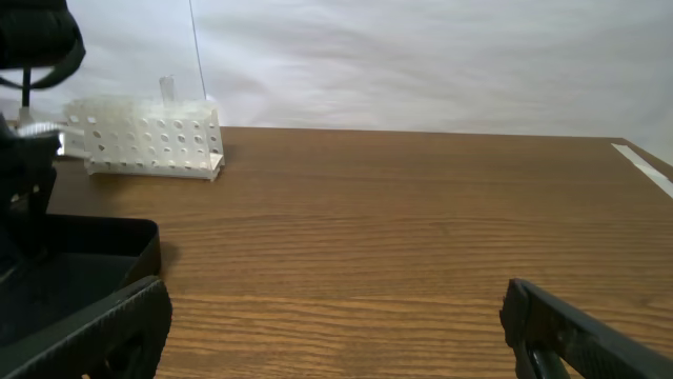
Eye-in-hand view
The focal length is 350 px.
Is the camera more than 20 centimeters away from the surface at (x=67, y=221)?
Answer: Yes
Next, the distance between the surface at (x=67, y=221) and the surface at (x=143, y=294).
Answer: About 31.7 centimeters.
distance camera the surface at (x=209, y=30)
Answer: The depth is 54.2 centimeters.
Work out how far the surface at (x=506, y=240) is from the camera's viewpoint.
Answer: 38.6 centimeters from the camera.
